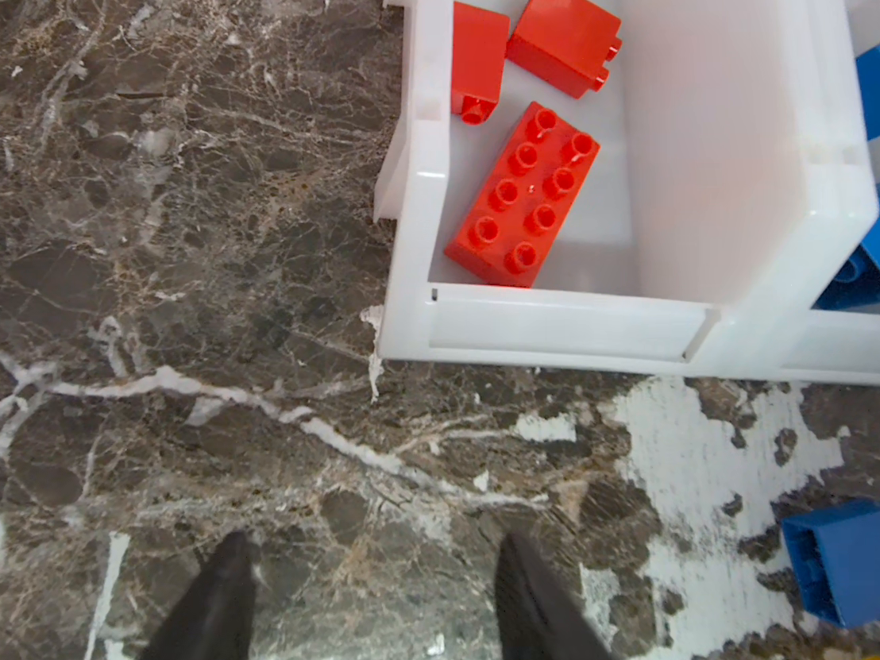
the small red lego at (521, 207) vs the long red lego at (479, 25) closer to fingers ... small red lego
tool tip to the blue brick at (860, 571) along axis (m) ... 0.061
lateral gap to the blue brick at (860, 571) (m; positive means right) ... 0.176
